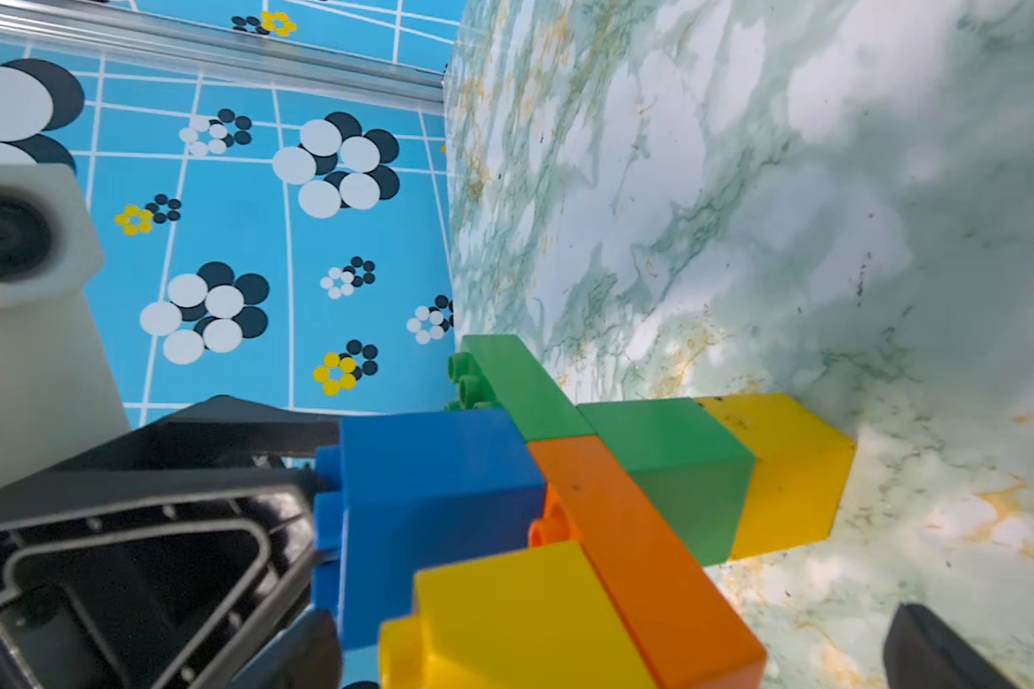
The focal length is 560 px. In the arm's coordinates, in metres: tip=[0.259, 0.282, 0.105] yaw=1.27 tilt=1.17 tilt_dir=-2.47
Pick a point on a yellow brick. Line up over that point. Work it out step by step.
Yellow brick: pixel (519, 637)
Going straight down, the gripper lands at: (601, 640)
Offset right in the image ≈ 0.006 m, ignoring height (the point only appears left of the landing spot because of the viewpoint)
Offset up in the image ≈ 0.006 m
Image right, in the arm's axes = (cos(yaw), sin(yaw)) = (cos(1.27), sin(1.27)) = (0.296, 0.955)
Image up, in the arm's axes = (-sin(yaw), cos(yaw)) = (-0.955, 0.296)
Move = offset right × image right + offset up × image up = 0.006 × (0.296, 0.955) + 0.006 × (-0.955, 0.296) = (-0.004, 0.008) m
New position = tip + move = (0.259, 0.282) + (-0.004, 0.008) = (0.255, 0.290) m
Length of the move = √((-0.004)² + 0.008²) = 0.009 m
Lined up before moving (within 0.02 m)? 0.009 < 0.02, so yes
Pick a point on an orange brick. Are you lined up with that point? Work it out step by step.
Orange brick: pixel (641, 551)
Going straight down, the gripper lands at: (601, 640)
Offset right in the image ≈ -0.002 m
Offset up in the image ≈ 0.012 m
Image right, in the arm's axes = (cos(yaw), sin(yaw)) = (cos(1.27), sin(1.27)) = (0.296, 0.955)
Image up, in the arm's axes = (-sin(yaw), cos(yaw)) = (-0.955, 0.296)
Move = offset right × image right + offset up × image up = -0.002 × (0.296, 0.955) + 0.012 × (-0.955, 0.296) = (-0.012, 0.002) m
New position = tip + move = (0.259, 0.282) + (-0.012, 0.002) = (0.247, 0.284) m
Length of the move = √((-0.012)² + 0.002²) = 0.012 m
Lined up (within 0.02 m)? 0.012 < 0.02, so yes
